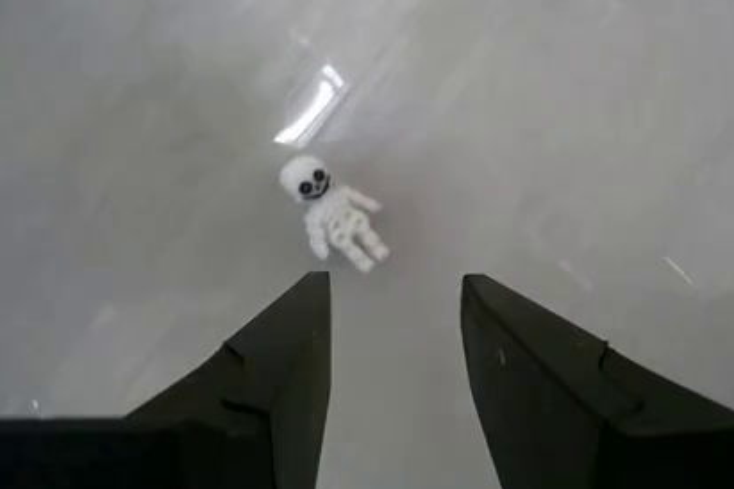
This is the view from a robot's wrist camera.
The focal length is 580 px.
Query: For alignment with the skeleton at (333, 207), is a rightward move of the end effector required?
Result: Nope
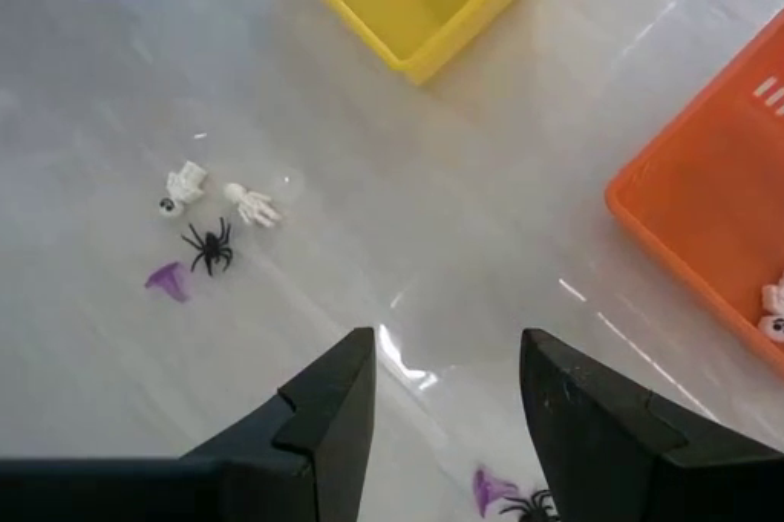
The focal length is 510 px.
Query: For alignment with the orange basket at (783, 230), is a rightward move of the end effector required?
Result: Yep
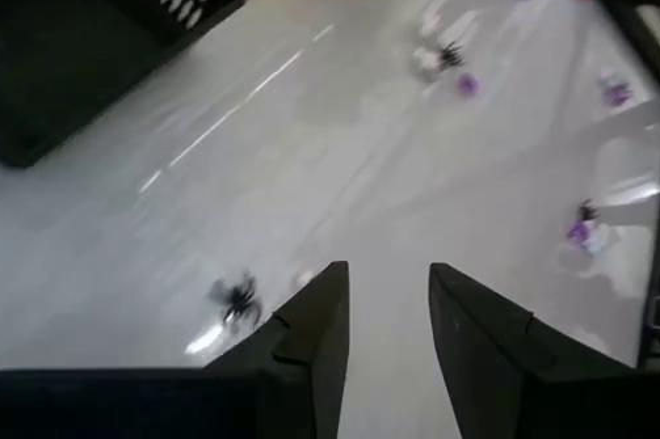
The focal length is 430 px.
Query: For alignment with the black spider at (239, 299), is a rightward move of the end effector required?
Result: Nope
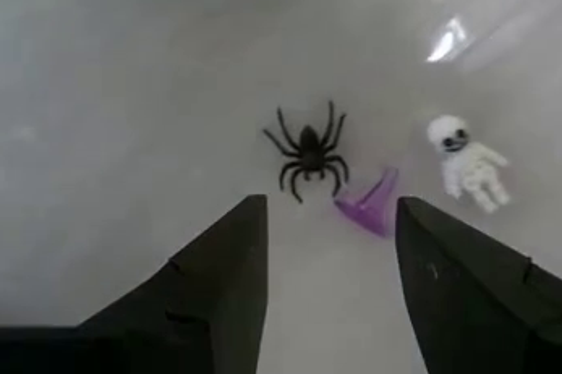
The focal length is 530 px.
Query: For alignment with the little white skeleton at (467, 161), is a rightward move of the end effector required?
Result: Yep
